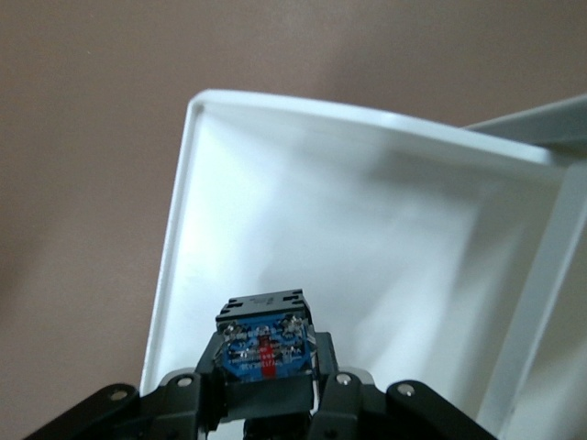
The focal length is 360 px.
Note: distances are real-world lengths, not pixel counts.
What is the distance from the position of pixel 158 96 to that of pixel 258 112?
0.638 feet

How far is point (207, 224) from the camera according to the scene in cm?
17.8

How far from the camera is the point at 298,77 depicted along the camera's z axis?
0.304 meters

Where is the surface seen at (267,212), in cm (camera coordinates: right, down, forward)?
(-1.4, -0.5, 17.9)

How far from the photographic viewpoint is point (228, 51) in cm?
30.1

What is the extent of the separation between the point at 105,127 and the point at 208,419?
280 millimetres

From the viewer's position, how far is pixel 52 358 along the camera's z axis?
34.8 cm

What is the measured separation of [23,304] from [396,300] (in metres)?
0.352

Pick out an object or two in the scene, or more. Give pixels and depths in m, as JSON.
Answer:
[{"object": "red-capped push-button", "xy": [263, 347], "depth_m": 0.130}]

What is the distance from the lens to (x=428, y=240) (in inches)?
6.97

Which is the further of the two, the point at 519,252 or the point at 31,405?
the point at 31,405

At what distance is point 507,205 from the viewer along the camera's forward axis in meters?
0.163

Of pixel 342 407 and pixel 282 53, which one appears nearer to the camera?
pixel 342 407

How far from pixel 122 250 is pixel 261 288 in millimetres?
200

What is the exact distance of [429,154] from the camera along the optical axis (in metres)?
0.156

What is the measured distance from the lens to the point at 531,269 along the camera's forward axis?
158 millimetres

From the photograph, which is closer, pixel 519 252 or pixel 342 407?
pixel 342 407

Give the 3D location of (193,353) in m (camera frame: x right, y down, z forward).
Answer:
(-0.056, 0.073, 0.196)
